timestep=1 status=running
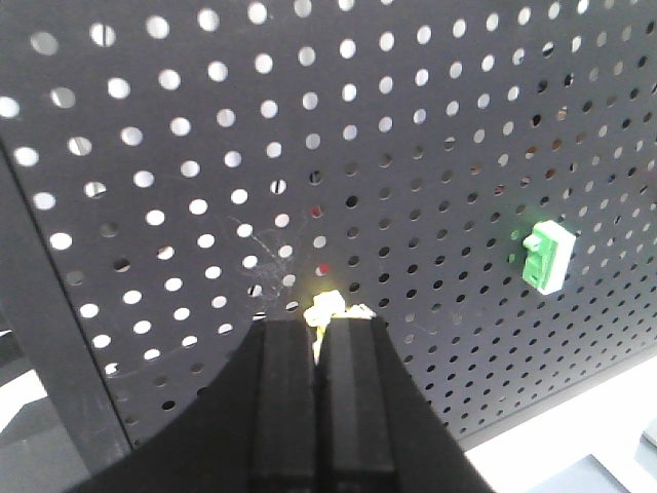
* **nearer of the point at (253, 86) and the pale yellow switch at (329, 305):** point at (253, 86)
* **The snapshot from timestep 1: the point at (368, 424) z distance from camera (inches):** 2.9
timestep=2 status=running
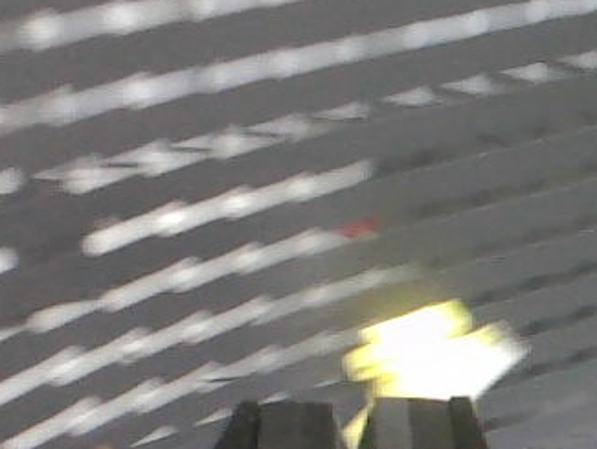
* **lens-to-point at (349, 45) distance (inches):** 8.1
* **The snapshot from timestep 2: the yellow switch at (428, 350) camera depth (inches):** 9.6
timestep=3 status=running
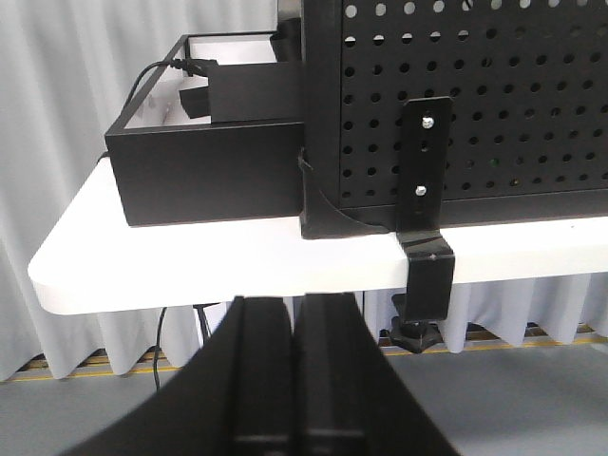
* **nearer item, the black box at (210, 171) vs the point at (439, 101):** point at (439, 101)
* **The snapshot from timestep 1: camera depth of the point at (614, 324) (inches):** 14.3
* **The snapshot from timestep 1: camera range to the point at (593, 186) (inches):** 10.8
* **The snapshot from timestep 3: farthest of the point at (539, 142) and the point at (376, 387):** point at (539, 142)
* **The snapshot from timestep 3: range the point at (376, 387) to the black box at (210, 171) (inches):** 10.3
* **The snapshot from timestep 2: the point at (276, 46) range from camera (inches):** 7.9
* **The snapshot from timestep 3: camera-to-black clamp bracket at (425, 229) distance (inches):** 12.4
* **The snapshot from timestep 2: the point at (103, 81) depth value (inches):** 7.6
